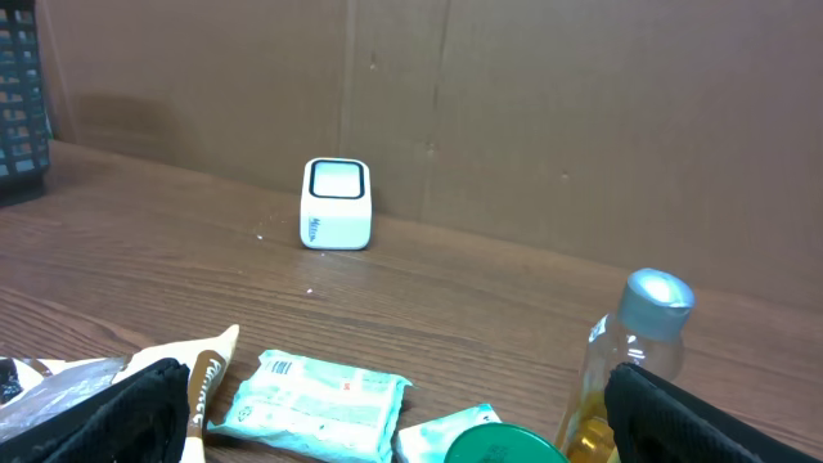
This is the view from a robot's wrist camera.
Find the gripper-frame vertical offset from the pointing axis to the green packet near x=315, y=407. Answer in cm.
down by 15.8 centimetres
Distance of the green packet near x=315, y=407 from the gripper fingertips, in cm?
21.9 centimetres
